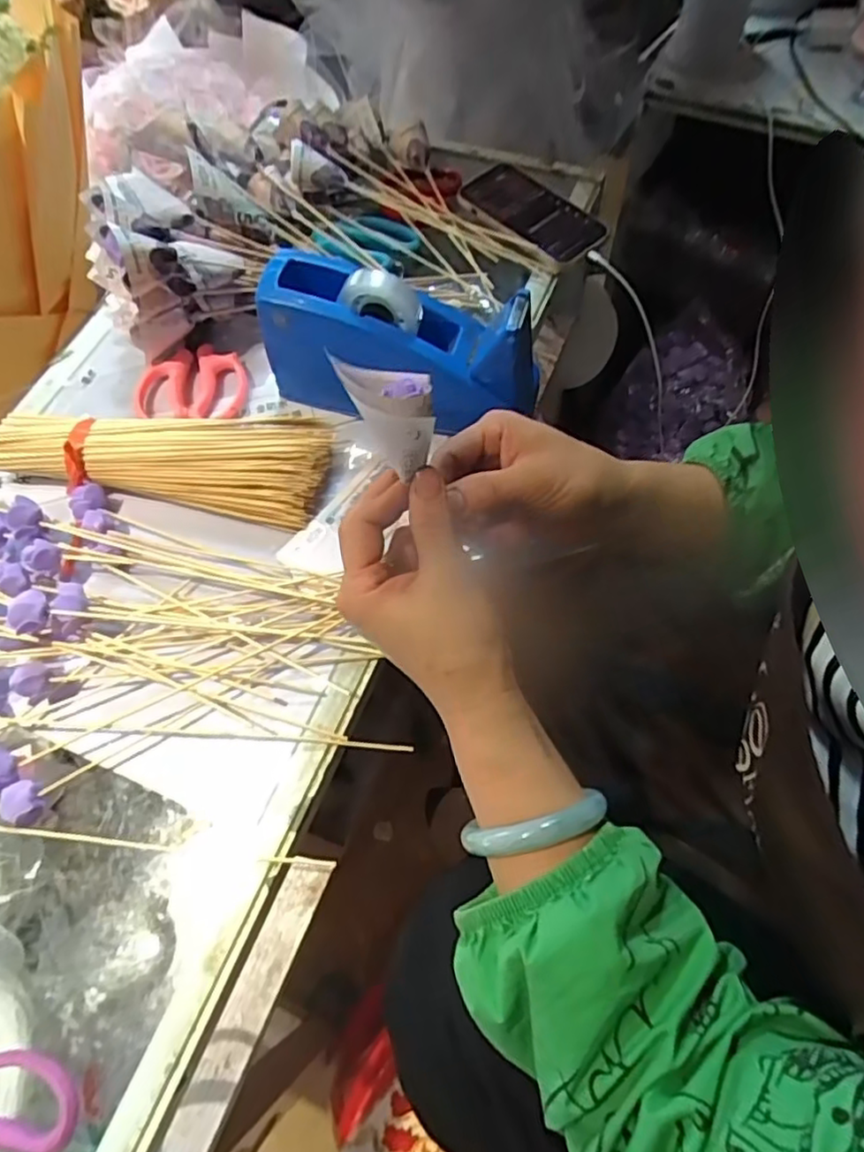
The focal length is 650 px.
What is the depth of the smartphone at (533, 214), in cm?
63.7
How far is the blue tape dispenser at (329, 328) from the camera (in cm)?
51.3
